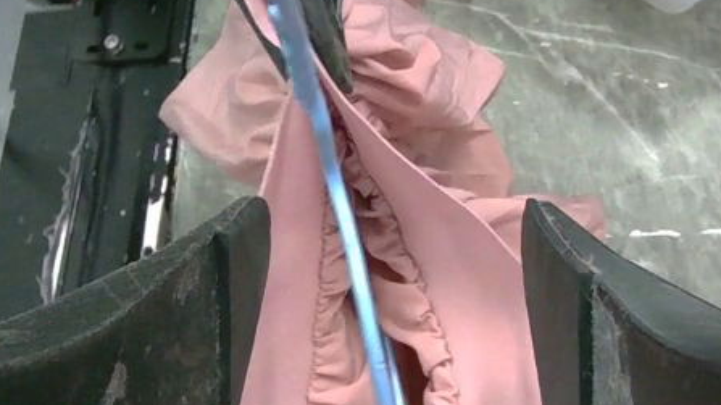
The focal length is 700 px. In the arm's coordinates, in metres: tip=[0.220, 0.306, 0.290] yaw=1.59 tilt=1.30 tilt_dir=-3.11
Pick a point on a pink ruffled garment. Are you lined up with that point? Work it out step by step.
Pink ruffled garment: at (445, 291)
Spot straight below the gripper: (418, 297)
Gap right in the image ≈ 0.009 m
Gap up in the image ≈ 0.002 m
Image right, in the arm's axes = (cos(yaw), sin(yaw)) = (cos(1.59), sin(1.59)) = (-0.019, 1.000)
Image up, in the arm's axes = (-sin(yaw), cos(yaw)) = (-1.000, -0.019)
Move = gap right × image right + gap up × image up = 0.009 × (-0.019, 1.000) + 0.002 × (-1.000, -0.019) = (-0.002, 0.009) m
New position = tip + move = (0.220, 0.306) + (-0.002, 0.009) = (0.218, 0.315) m
Distance to move = √((-0.002)² + 0.009²) = 0.009 m
Lined up (within 0.02 m)? 0.009 < 0.02, so yes
